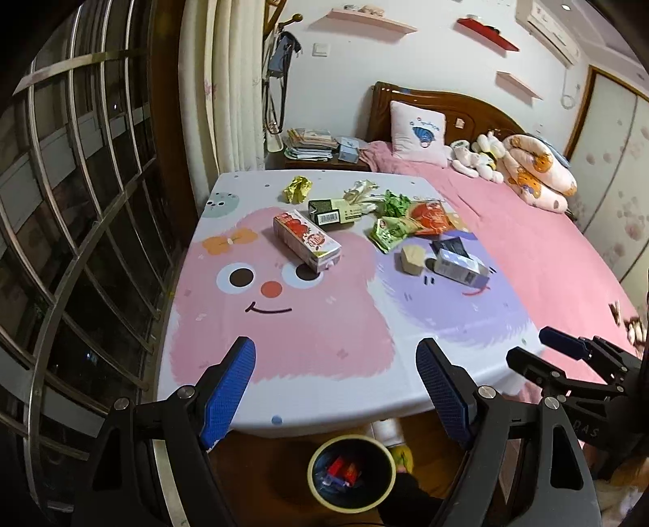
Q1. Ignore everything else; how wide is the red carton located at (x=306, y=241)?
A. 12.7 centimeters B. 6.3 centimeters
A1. B. 6.3 centimeters

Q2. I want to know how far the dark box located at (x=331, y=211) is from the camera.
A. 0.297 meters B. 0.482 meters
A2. B. 0.482 meters

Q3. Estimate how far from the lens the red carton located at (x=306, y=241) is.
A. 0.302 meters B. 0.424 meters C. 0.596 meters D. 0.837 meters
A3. B. 0.424 meters

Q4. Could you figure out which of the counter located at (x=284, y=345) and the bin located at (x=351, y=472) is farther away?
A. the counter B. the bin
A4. B. the bin

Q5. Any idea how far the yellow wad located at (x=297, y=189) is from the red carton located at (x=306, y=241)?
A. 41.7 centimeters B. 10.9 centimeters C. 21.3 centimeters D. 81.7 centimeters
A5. C. 21.3 centimeters

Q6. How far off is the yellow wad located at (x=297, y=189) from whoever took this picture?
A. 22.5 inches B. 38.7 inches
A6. A. 22.5 inches

